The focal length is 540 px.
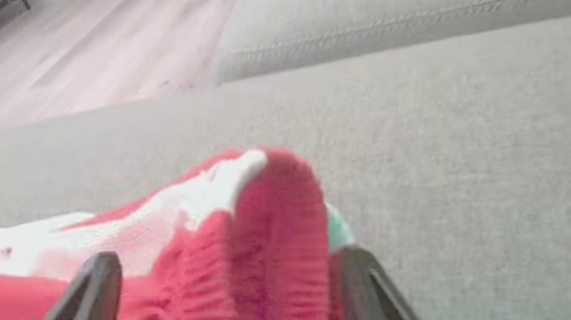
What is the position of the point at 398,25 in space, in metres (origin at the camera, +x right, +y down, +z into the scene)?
(0.096, -0.115, 0.497)

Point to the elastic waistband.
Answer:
(277,311)

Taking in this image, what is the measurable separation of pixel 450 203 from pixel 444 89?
0.309ft

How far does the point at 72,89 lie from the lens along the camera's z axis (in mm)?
1639

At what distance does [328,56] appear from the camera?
51.6cm

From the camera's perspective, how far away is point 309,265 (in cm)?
12.5

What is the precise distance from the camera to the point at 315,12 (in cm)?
53.1

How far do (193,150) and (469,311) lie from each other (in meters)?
0.169

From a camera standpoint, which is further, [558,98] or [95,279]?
[558,98]

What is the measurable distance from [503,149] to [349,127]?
0.070 metres

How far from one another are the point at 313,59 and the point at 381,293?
0.440 m

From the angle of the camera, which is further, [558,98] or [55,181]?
[55,181]

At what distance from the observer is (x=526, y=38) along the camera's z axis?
0.313 meters

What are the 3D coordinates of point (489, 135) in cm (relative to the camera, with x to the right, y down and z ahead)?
(8.1, -0.9, 22.9)

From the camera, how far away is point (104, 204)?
0.837 ft

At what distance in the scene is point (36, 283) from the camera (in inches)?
6.69

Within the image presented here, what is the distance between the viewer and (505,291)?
0.532 ft

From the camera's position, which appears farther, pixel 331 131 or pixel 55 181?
pixel 55 181
